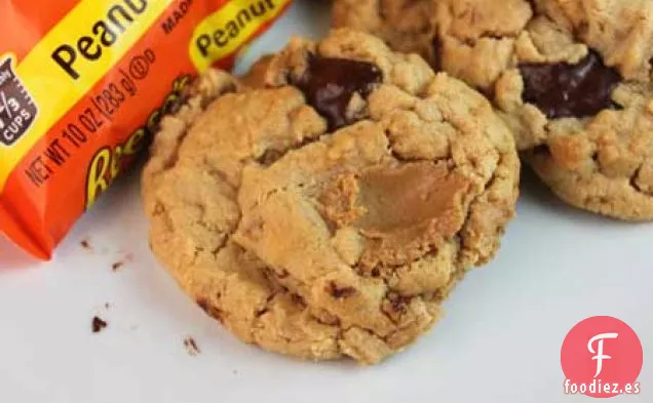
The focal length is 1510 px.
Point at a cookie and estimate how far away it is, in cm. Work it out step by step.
Location: (331, 199)
Edge pixels: (152, 233), (515, 162)
Size in pixels = sqrt((515 - 152)^2 + (233 - 162)^2) = 370 px
True size ≈ 7.7 cm
Depth = focal length * true size / size in pixels = 1510 * 7.7 / 370 = 31.4 cm
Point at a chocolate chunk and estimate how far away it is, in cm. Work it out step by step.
Location: (571, 87)
Edge pixels: (524, 88), (618, 83)
Size in pixels = sqrt((618 - 524)^2 + (88 - 83)^2) = 94 px
True size ≈ 2.0 cm
Depth = focal length * true size / size in pixels = 1510 * 2.0 / 94 = 32.1 cm
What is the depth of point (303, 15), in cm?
37.6
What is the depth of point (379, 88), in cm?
32.2
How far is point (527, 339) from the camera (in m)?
0.308
